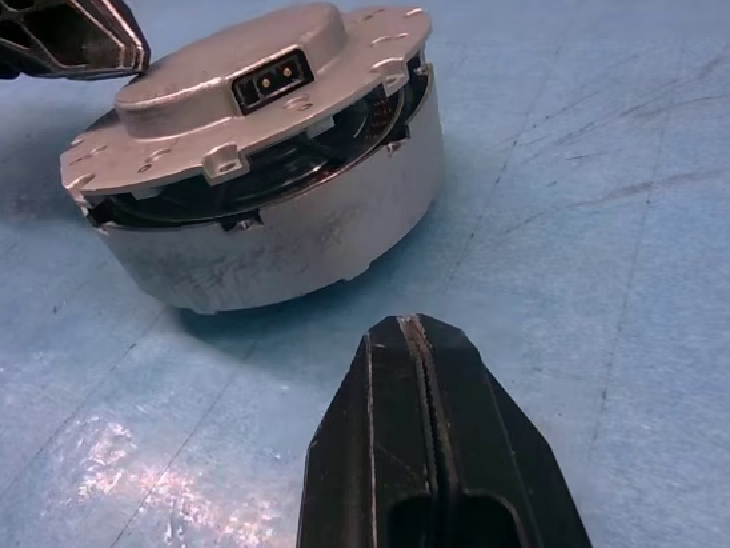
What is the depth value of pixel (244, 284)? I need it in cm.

approx. 11 centimeters

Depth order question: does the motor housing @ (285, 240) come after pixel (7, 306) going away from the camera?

no

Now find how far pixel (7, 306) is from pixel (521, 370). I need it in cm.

approx. 15 centimeters

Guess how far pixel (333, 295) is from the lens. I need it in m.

approx. 0.13 meters

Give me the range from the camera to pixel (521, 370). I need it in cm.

approx. 11 centimeters

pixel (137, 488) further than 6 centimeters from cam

yes

